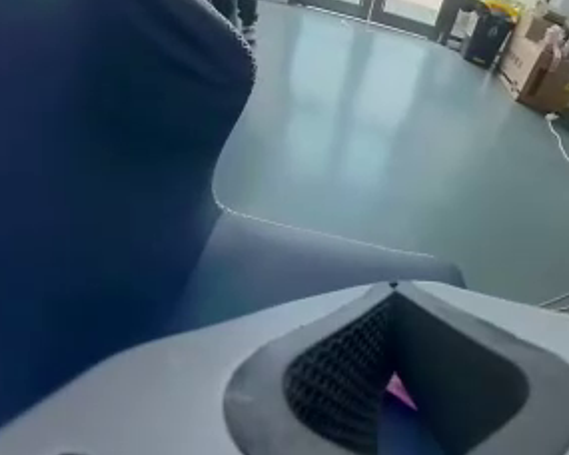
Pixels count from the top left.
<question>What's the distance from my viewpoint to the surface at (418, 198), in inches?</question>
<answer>around 44.0 inches</answer>
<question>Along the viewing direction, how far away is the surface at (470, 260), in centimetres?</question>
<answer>around 93.5 centimetres</answer>
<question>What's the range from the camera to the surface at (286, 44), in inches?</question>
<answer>around 75.9 inches</answer>
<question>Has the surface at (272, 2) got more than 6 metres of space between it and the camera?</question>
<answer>no</answer>
